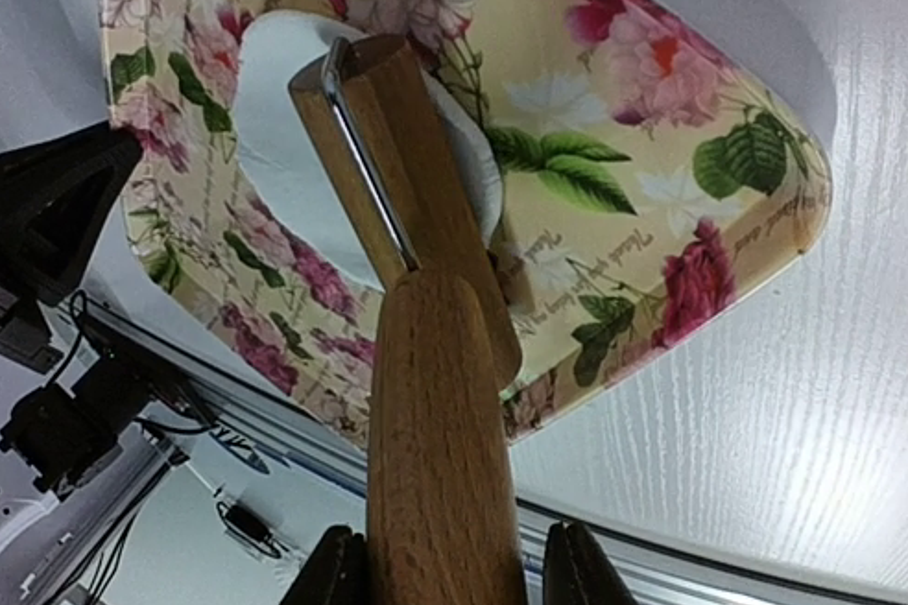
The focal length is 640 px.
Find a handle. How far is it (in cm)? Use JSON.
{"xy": [442, 530], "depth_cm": 8.4}
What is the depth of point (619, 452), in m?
0.231
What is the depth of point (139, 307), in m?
0.456
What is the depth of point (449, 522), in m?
0.085
